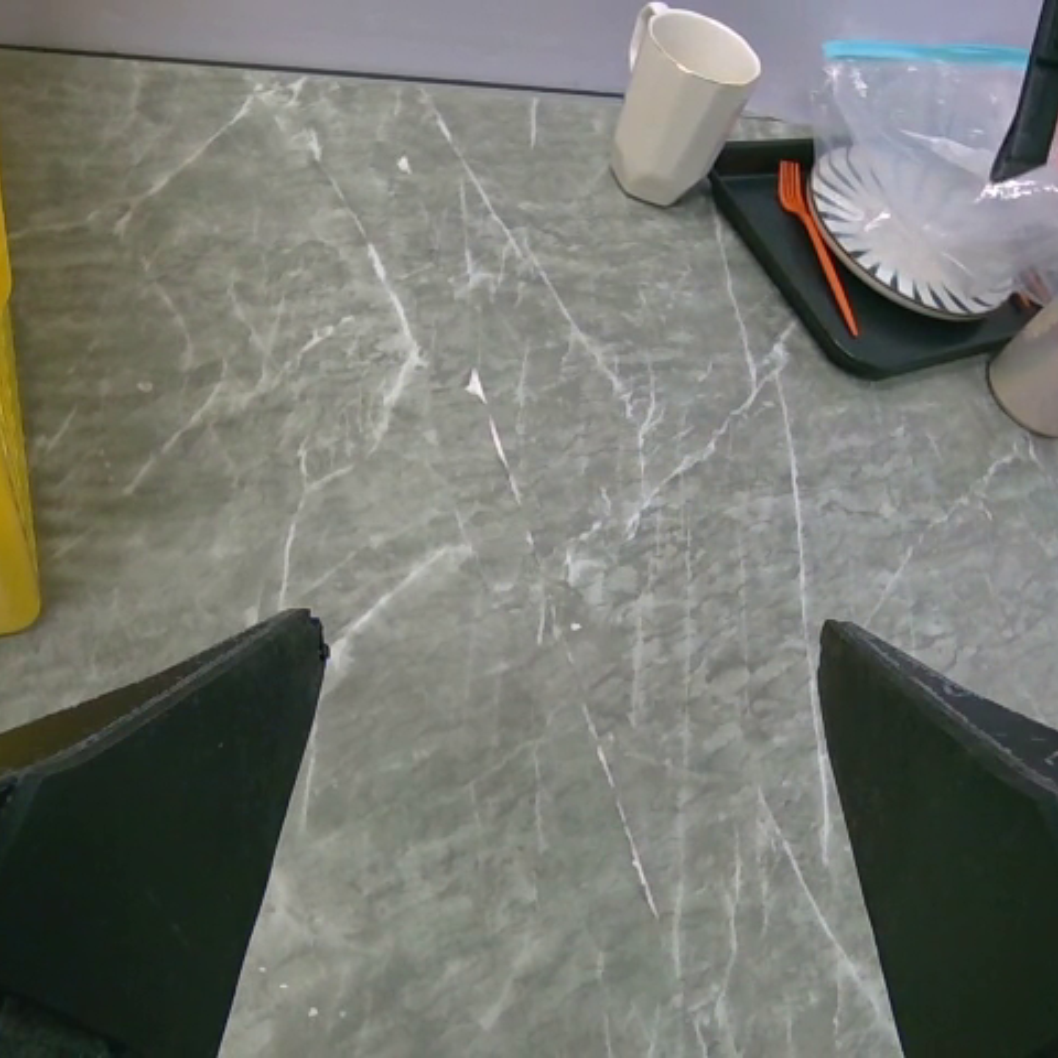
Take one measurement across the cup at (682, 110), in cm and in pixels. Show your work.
Actual size ≈ 7.7 cm
Endpoints: (627, 94), (733, 125)
Size in the image = √((733 - 627)² + (125 - 94)²) = 110 px
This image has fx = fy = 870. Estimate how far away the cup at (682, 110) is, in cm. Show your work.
Distance from the camera = focal length × actual size / size in the image = 870 × 7.7 / 110 = 60.9 cm
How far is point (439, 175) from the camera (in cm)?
60.4
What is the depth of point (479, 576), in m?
0.454
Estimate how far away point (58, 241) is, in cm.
47.6
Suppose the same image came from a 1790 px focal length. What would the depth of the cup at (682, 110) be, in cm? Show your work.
Distance from the camera = focal length × actual size / size in the image = 1790 × 7.7 / 110 = 125.3 cm
